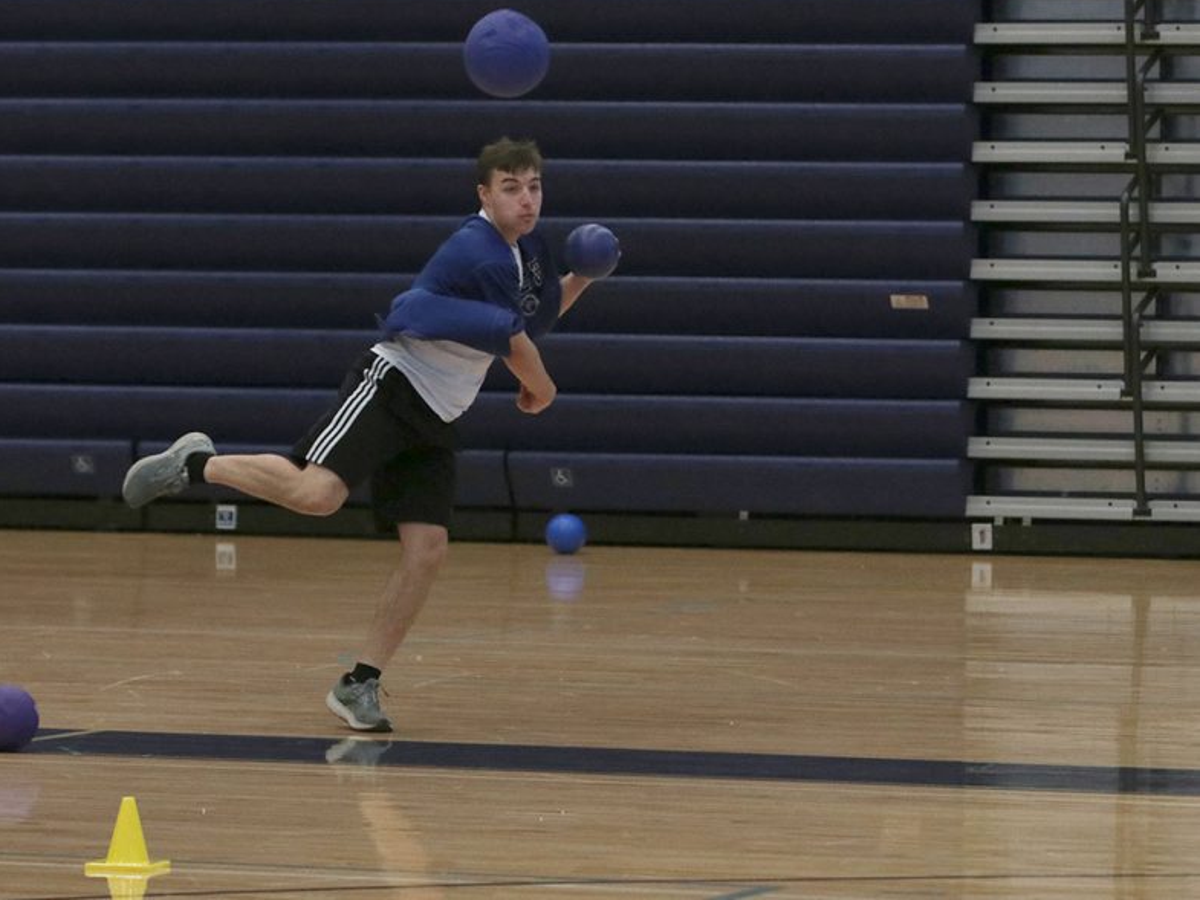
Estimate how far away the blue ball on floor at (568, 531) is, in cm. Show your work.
Edge pixels: (565, 512), (565, 555)
Physical size ≈ 19.1 cm
Apparent size = 555 - 512 = 43 px
Focal length ≈ 4680 px
Distance = focal length * physical size / apparent size = 4680 * 19.1 / 43 = 2078.8 cm
